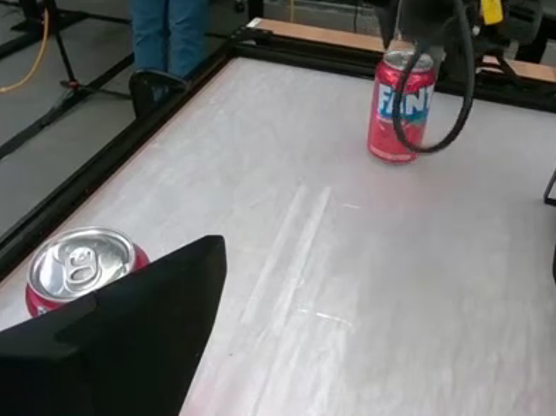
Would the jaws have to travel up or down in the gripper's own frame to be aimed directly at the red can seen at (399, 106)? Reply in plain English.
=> Go down.
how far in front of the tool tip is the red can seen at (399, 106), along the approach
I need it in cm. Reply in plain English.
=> 36.3 cm along the approach axis.
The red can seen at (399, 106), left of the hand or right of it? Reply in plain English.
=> Hmm, right.
